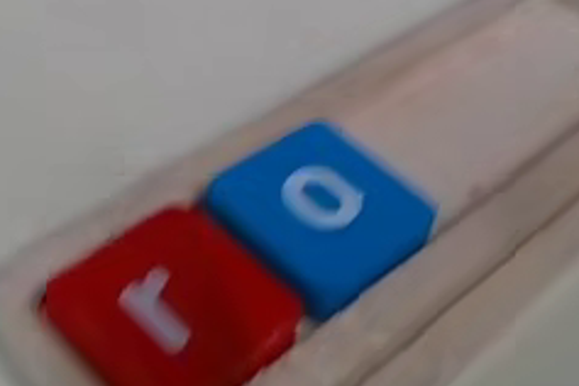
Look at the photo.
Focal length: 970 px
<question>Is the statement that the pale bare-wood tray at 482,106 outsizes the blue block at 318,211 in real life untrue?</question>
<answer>no</answer>
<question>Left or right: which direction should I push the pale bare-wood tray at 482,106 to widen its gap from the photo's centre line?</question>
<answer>right</answer>
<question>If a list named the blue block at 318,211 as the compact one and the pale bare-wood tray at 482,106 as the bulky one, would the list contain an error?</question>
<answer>no</answer>
